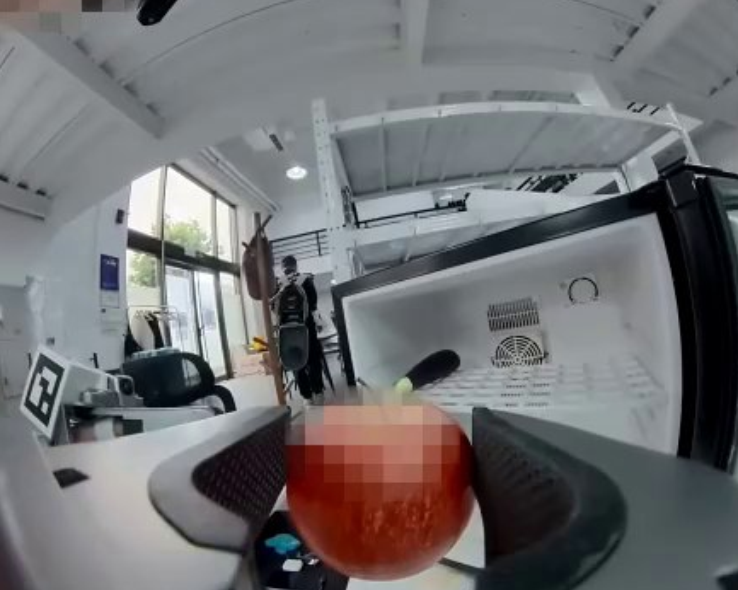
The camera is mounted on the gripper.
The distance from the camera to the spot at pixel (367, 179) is 47.3 inches.
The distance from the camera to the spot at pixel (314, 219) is 243.3 inches.
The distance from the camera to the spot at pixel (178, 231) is 159.3 inches.
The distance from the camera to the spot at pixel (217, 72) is 46.9 inches.
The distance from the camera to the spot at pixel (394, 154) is 39.7 inches.
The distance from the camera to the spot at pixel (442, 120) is 31.4 inches.
